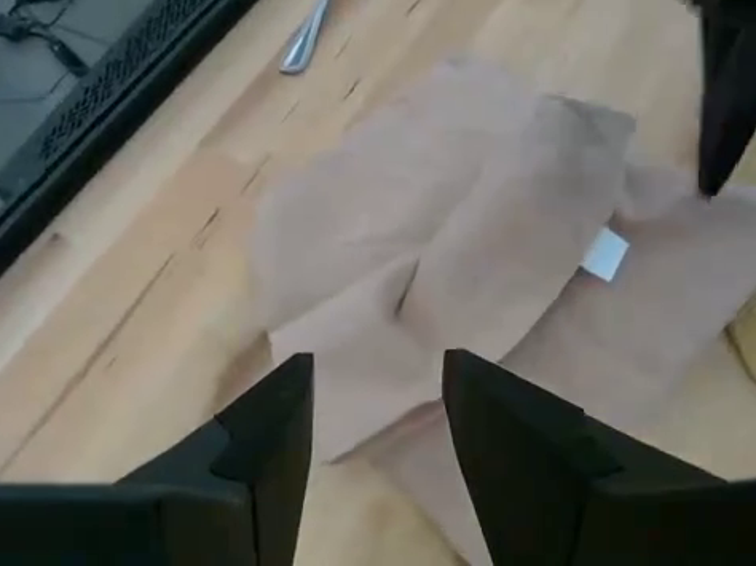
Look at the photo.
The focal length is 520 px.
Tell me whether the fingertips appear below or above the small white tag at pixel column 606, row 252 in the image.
below
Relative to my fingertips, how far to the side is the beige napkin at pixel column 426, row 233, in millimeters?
right 44 millimeters
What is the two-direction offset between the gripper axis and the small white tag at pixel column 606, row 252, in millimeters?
right 133 millimeters, then down 21 millimeters
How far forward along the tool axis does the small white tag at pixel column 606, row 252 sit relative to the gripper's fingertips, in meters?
about 0.163 meters
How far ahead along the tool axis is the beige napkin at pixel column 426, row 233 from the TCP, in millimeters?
about 197 millimeters
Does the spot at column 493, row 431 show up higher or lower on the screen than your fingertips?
lower
